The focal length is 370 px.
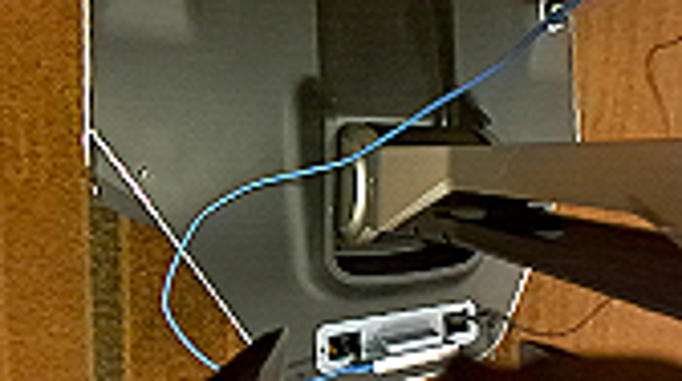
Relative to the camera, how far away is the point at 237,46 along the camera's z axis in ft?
1.281

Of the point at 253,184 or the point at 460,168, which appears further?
the point at 253,184

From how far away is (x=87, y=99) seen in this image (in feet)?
1.102

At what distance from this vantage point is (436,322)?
1.527 ft

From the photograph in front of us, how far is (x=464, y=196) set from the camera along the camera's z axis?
283 millimetres

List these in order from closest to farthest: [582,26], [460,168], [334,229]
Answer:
1. [460,168]
2. [334,229]
3. [582,26]

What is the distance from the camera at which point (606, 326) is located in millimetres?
1146

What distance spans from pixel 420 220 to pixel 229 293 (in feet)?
0.716

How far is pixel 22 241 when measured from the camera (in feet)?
1.912

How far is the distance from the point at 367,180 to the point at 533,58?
36.4 centimetres

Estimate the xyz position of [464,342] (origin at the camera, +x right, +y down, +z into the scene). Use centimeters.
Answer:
(16.1, 19.7, 47.6)

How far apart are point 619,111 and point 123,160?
4.038ft

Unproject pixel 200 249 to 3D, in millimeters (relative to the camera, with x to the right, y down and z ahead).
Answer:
(-144, 61, 379)

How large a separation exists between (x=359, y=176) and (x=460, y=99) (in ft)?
0.742

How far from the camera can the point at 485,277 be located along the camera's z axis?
0.494 meters

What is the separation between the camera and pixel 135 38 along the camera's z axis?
35.9 cm

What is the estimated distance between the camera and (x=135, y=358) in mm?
653

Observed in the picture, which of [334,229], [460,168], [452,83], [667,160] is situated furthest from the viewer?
[452,83]

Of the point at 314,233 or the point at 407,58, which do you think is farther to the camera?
the point at 407,58

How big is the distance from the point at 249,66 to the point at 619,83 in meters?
1.100

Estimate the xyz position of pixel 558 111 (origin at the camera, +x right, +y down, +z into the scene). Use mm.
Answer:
(325, -119, 550)

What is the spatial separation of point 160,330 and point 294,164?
1.523 ft

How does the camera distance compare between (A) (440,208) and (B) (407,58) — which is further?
(B) (407,58)
